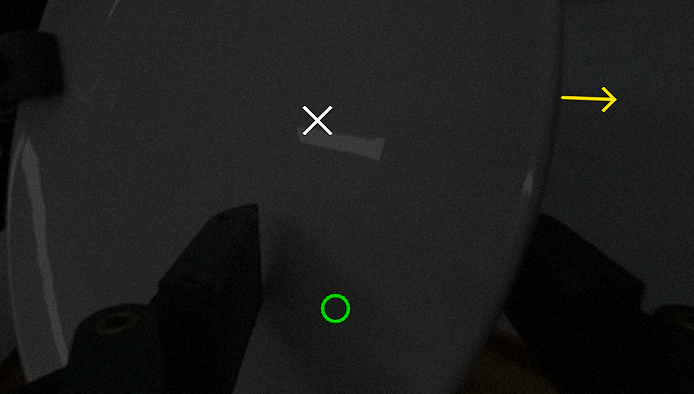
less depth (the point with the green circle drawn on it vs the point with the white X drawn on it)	The point with the green circle drawn on it.
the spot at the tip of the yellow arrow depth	247 mm.
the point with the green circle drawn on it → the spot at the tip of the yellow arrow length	232 mm.
